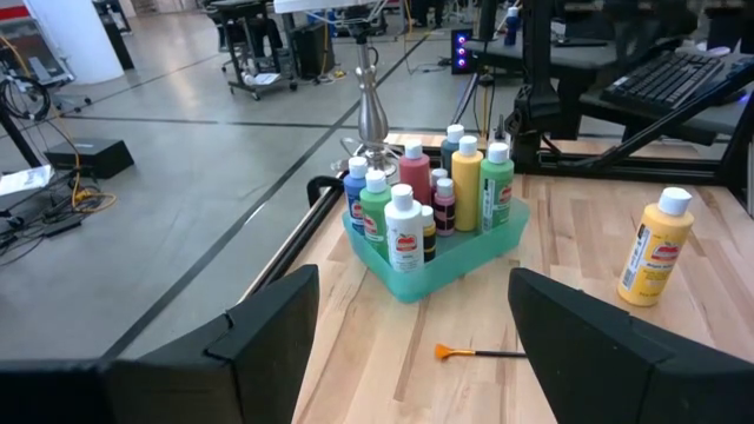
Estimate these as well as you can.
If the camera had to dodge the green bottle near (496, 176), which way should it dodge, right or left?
Left.
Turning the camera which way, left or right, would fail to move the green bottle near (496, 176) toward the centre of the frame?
Left.
